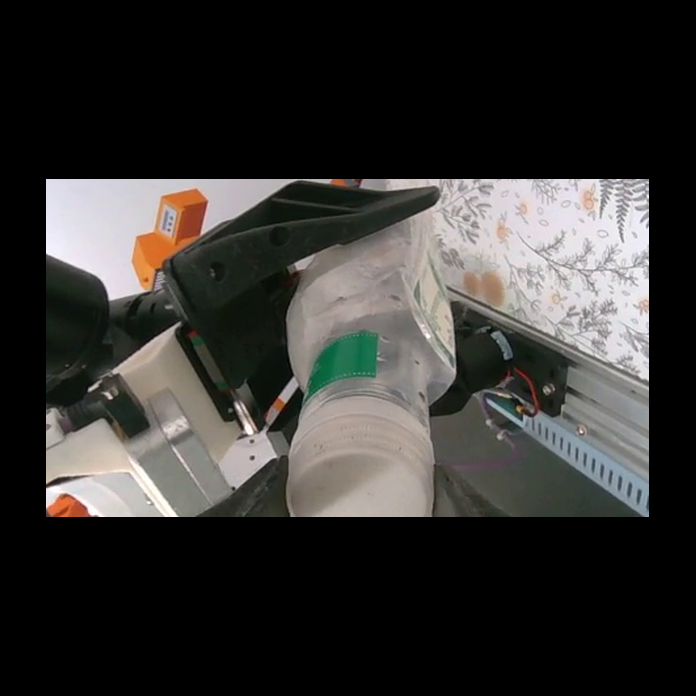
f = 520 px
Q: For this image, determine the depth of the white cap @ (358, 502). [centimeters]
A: About 13.3 centimetres
